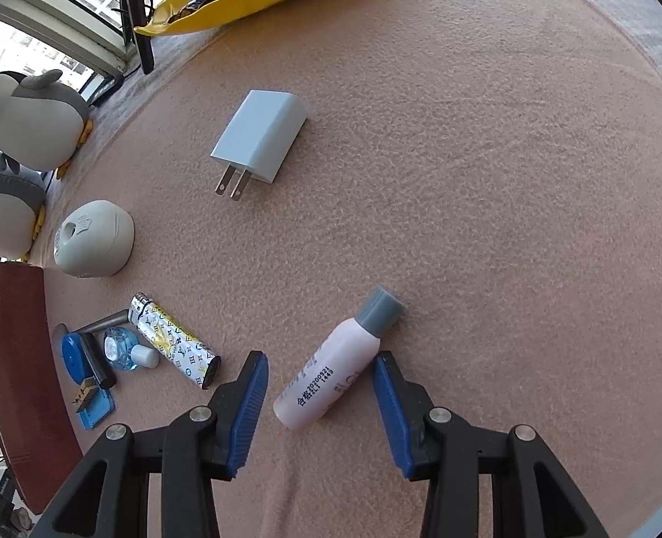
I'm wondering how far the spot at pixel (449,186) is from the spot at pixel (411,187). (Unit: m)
Around 0.018 m
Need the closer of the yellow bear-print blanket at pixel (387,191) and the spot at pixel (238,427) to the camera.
No yellow bear-print blanket in view, so I can't say.
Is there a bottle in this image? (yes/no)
Yes
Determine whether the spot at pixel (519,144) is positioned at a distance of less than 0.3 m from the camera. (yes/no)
Yes
